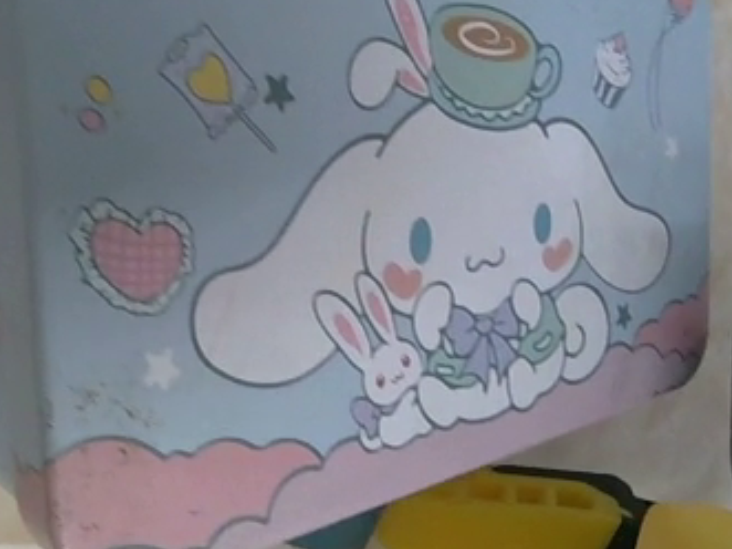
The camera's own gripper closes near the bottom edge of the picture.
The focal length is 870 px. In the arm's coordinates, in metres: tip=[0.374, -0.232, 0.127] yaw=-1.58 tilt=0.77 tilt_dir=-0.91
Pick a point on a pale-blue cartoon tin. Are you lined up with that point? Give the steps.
Pale-blue cartoon tin: pixel (312, 129)
Where the gripper would land if lowered vertically: (101, 463)
Offset right in the picture ≈ 0.036 m
Offset up in the picture ≈ 0.049 m
Picture right, in the arm's axes = (cos(yaw), sin(yaw)) = (cos(-1.58), sin(-1.58)) = (-0.009, -1.000)
Picture up, in the arm's axes = (-sin(yaw), cos(yaw)) = (1.000, -0.009)
Move = offset right · picture right + offset up · picture up = 0.036 · (-0.009, -1.000) + 0.049 · (1.000, -0.009) = (0.049, -0.036) m
Goal = tip + move = (0.374, -0.232) + (0.049, -0.036) = (0.423, -0.268) m
Distance to move = √(0.049² + (-0.036)²) = 0.061 m
Lined up (within 0.02 m)? 0.061 ≥ 0.02, so no
